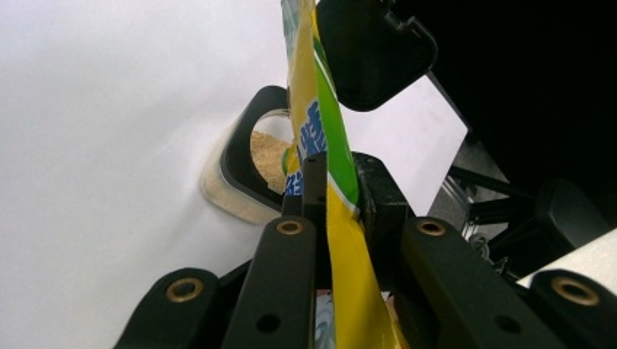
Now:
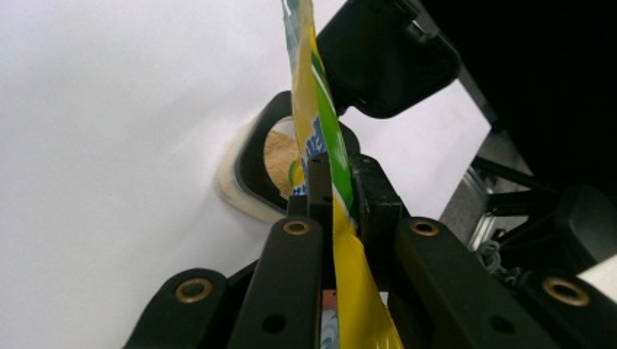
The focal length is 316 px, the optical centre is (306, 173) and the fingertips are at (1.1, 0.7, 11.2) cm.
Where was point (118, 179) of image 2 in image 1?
[99, 182]
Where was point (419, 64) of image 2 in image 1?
[398, 53]
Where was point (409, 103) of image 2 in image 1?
[389, 95]
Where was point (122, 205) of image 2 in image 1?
[103, 209]
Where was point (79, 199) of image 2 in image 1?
[56, 204]
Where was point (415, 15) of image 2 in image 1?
[392, 3]
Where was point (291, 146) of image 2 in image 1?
[275, 147]
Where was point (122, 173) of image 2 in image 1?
[103, 176]
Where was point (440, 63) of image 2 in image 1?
[417, 50]
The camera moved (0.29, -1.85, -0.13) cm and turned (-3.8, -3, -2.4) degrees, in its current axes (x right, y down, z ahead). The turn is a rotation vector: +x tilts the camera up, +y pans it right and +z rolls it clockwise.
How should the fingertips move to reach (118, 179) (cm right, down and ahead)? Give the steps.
In image 1: (99, 182)
Lens distortion: small
With the camera's turn undone = (99, 182) rotated by (3.8, 3, 2.4) degrees = (122, 153)
Parallax in y = 153 - 179 = -26 px
Pixels from centre = 153 - 173 = -20 px
Depth = (focal length * move down - pixels from centre * move ahead) / parallax = (316 * (-1.85) - (-20) * (-0.13)) / (-26) = (-584.6 - 2.6) / (-26) = -587.2 / (-26) = 22.6 cm
Right of the camera ≈ -13.6 cm
Down from the camera ≈ 0.4 cm
Offset = (right, down, depth) - fingertips = (-13.6, 0.4, 22.6) - (1.1, 0.7, 11.2) = (-14.7, -0.3, 11.4) cm
Would the fingertips close on that exact spot? no
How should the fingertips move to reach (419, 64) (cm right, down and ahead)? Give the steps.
In image 1: (398, 53)
Lens distortion: small
With the camera's turn undone = (398, 53) rotated by (3.8, 3, 2.4) degrees = (425, 31)
Parallax in y = 31 - 64 = -33 px
Pixels from centre = 31 - 173 = -142 px
Depth = (focal length * move down - pixels from centre * move ahead) / parallax = (316 * (-1.85) - (-142) * (-0.13)) / (-33) = (-584.6 - 18.46) / (-33) = -603.06 / (-33) = 18.3 cm
Right of the camera = (x - centre x) * depth / focal length = (419 - 306) * 18.3 / 316 = 6.5 cm
Down from the camera = (y - centre y) * depth / focal length = (64 - 173) * 18.3 / 316 = -6.3 cm
Offset = (right, down, depth) - fingertips = (6.5, -6.3, 18.3) - (1.1, 0.7, 11.2) = (5.4, -7.0, 7.1) cm
Would the fingertips close on that exact spot? no
